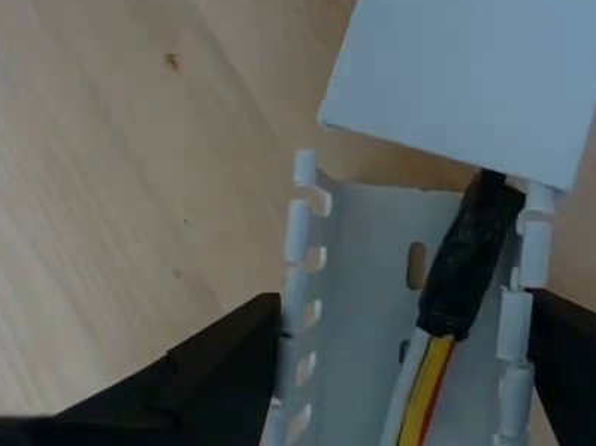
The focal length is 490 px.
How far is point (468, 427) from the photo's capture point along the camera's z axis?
0.398 ft

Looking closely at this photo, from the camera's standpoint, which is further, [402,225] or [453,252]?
[402,225]

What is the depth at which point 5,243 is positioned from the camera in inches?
6.84

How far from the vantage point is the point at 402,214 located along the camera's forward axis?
0.129 meters

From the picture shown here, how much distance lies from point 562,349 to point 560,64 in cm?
5.1

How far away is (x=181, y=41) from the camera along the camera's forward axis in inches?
6.20

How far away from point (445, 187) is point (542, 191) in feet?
0.161

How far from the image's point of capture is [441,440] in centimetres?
12.3

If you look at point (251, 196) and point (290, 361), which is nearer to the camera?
point (290, 361)

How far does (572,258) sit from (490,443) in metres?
0.054

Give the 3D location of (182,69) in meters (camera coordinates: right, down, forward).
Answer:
(-0.035, -0.048, 0.157)

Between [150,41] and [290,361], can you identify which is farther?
[150,41]

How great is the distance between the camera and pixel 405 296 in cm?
12.7

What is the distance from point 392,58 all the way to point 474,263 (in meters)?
0.048

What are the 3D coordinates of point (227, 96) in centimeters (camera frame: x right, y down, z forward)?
(-2.1, -3.9, 15.3)

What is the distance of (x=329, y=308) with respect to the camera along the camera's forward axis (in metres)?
0.130

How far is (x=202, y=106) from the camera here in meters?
0.155

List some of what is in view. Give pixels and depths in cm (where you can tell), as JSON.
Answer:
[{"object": "white slotted channel", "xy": [366, 300], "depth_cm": 12.9}, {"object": "dark plug", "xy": [462, 255], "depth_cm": 10.5}, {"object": "cables", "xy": [429, 390]}]
